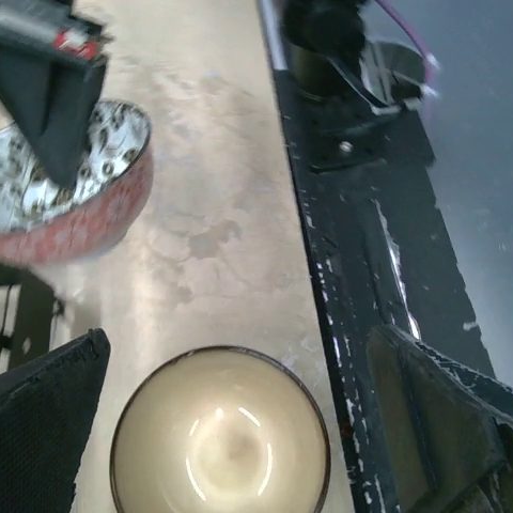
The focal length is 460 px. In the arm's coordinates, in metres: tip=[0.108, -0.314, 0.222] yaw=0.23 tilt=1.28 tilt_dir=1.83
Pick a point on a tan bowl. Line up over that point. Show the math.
Tan bowl: pixel (220, 444)
Spot straight below the gripper: (278, 413)
Gap right in the picture ≈ -0.041 m
Gap up in the picture ≈ -0.018 m
Picture right, in the arm's axes = (cos(yaw), sin(yaw)) = (cos(0.23), sin(0.23)) = (0.974, 0.228)
Picture up, in the arm's axes = (-sin(yaw), cos(yaw)) = (-0.228, 0.974)
Move = gap right × picture right + gap up × picture up = -0.041 × (0.974, 0.228) + (-0.018) × (-0.228, 0.974) = (-0.036, -0.027) m
Target = tip + move = (0.108, -0.314) + (-0.036, -0.027) = (0.072, -0.341) m
Distance to move = √((-0.036)² + (-0.027)²) = 0.045 m
Lined up before moving (within 0.02 m)? 0.045 ≥ 0.02, so no
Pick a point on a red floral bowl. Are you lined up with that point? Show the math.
Red floral bowl: pixel (41, 223)
Spot straight below the gripper: (278, 413)
Gap right in the picture ≈ -0.099 m
Gap up in the picture ≈ 0.063 m
Picture right, in the arm's axes = (cos(yaw), sin(yaw)) = (cos(0.23), sin(0.23)) = (0.974, 0.228)
Picture up, in the arm's axes = (-sin(yaw), cos(yaw)) = (-0.228, 0.974)
Move = gap right × picture right + gap up × picture up = -0.099 × (0.974, 0.228) + 0.063 × (-0.228, 0.974) = (-0.111, 0.039) m
Target = tip + move = (0.108, -0.314) + (-0.111, 0.039) = (-0.003, -0.275) m
Distance to move = √((-0.111)² + 0.039²) = 0.118 m
Lined up (within 0.02 m)? 0.118 ≥ 0.02, so no
